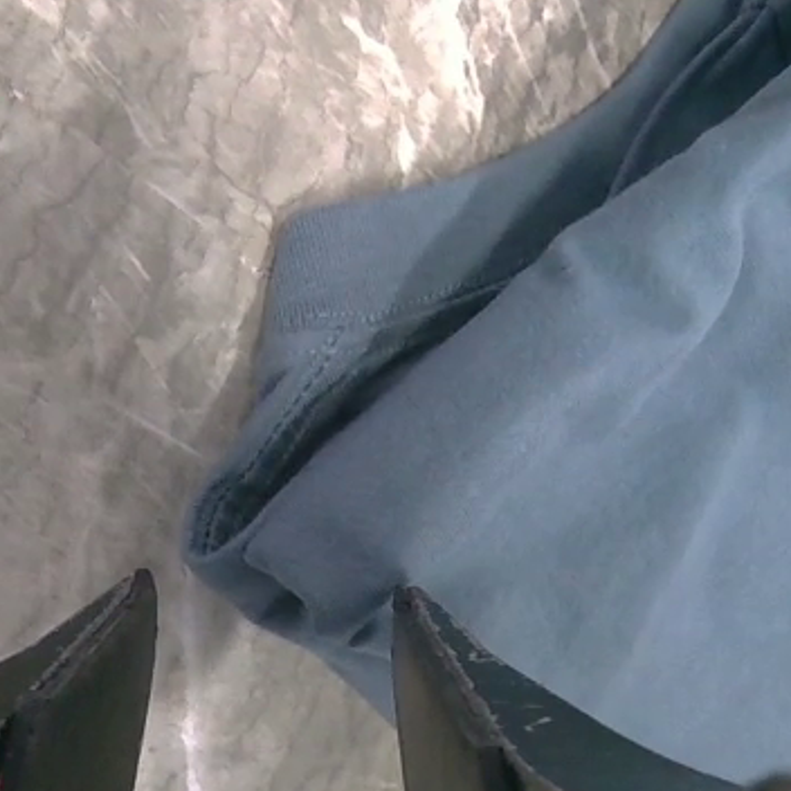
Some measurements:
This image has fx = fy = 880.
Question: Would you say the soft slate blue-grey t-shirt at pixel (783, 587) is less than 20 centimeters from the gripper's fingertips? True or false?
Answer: True

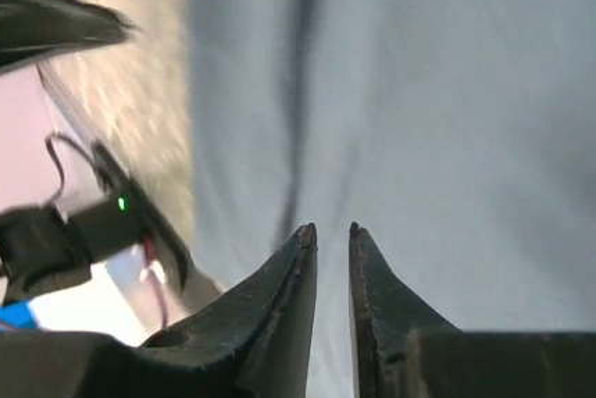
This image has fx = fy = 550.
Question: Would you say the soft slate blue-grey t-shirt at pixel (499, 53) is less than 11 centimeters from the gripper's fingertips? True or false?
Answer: True

